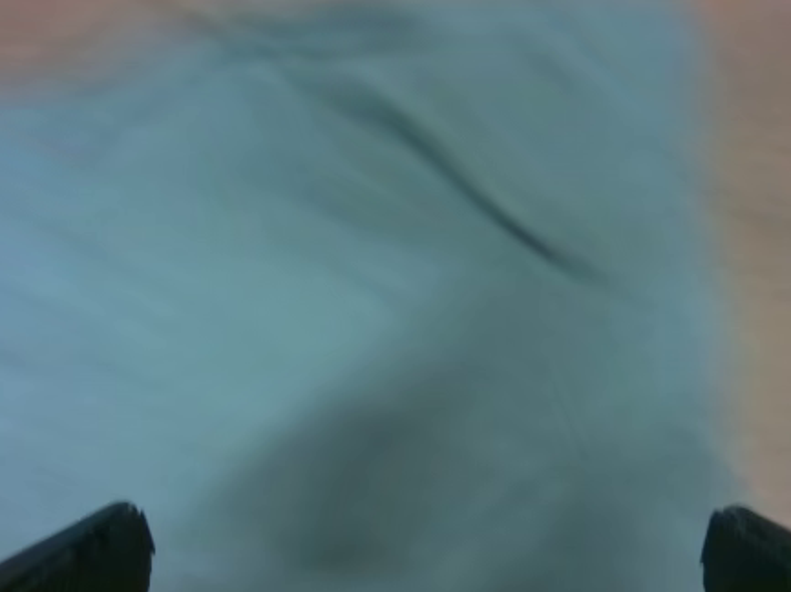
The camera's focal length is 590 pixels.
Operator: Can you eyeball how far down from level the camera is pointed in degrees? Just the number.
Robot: 83
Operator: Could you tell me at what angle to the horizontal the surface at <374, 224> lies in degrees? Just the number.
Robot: 0
